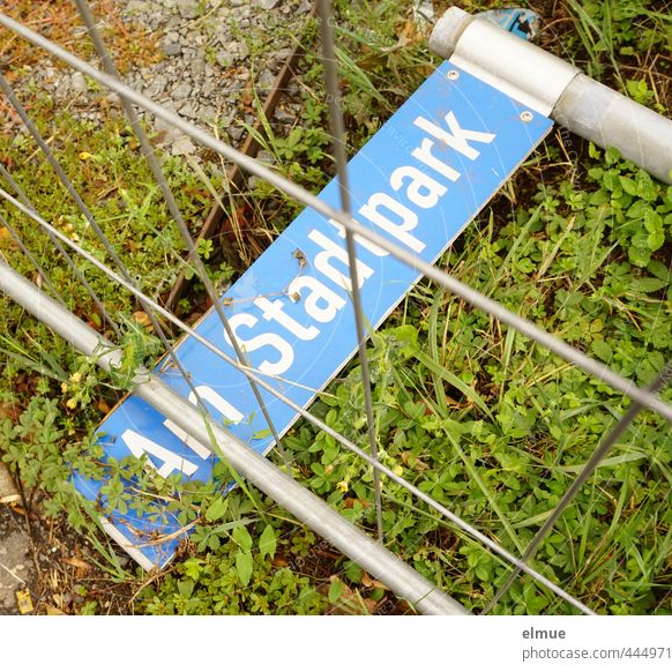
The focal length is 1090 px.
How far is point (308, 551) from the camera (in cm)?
131.0
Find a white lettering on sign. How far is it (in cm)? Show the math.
Pixel: (328, 277)
Edge pixels: (158, 471), (467, 132)
Span in pixels = √((467 - 158)² + (471 - 132)²) = 459 px
Actual span ≈ 58.0 cm
Depth = focal length × actual span / span in pixels = 1090 × 58.0 / 459 = 137.7 cm
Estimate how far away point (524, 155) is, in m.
1.407
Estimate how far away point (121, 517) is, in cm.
131.9
